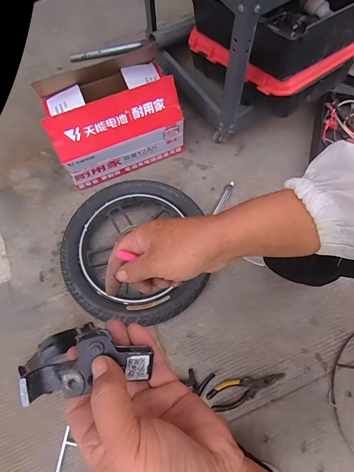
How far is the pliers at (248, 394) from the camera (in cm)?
68.2
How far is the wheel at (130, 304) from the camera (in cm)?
76.5
